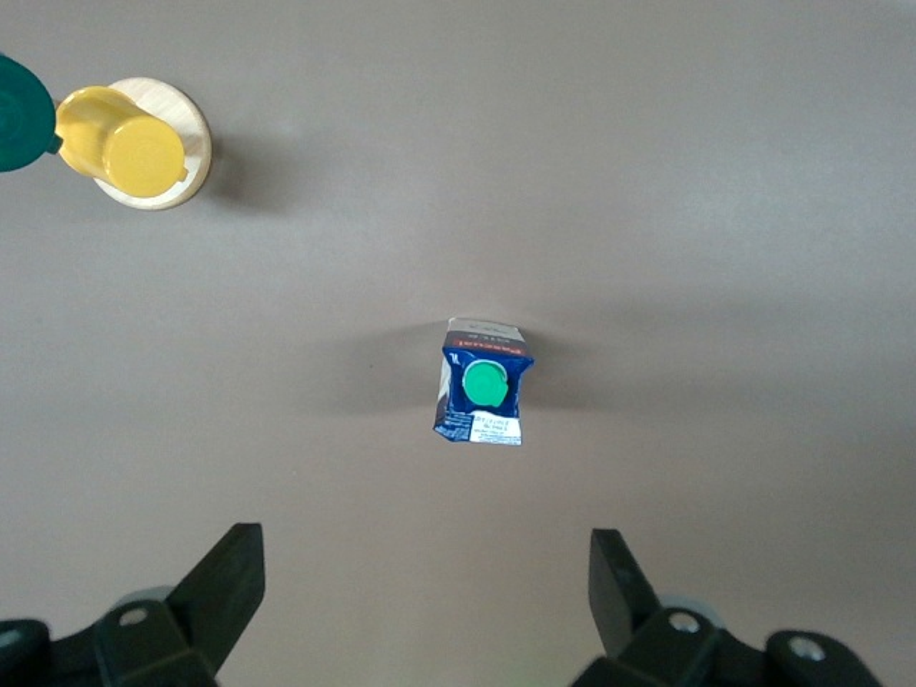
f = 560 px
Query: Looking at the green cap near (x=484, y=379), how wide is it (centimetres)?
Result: 3.3 cm
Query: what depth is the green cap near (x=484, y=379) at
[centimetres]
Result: 41.1 cm
